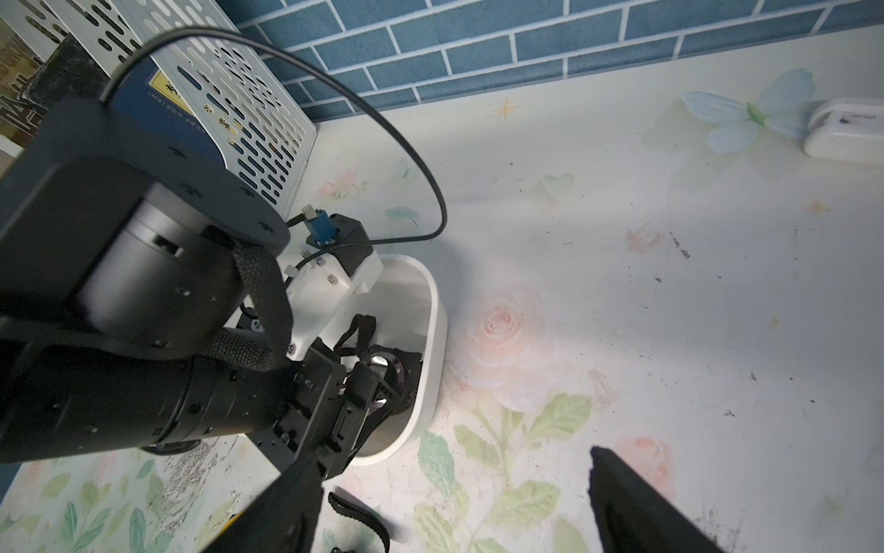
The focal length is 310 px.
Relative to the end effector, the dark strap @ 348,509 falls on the left.
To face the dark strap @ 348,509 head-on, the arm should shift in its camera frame down.
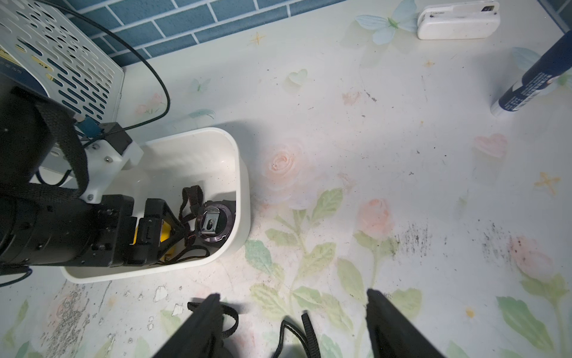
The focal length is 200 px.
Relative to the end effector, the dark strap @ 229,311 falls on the left.
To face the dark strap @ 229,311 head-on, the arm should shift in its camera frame down.
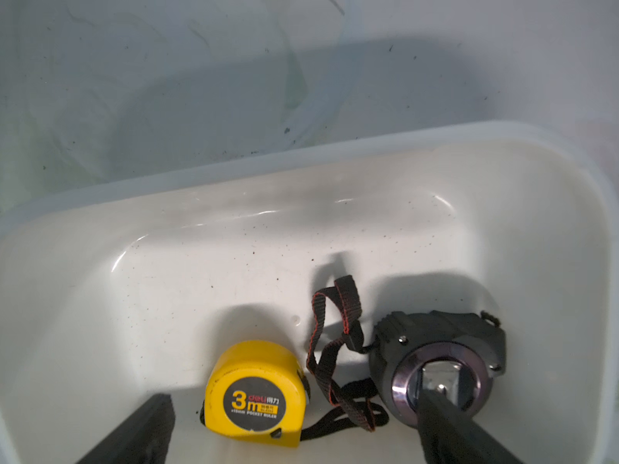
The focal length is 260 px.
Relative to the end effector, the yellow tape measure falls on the left.
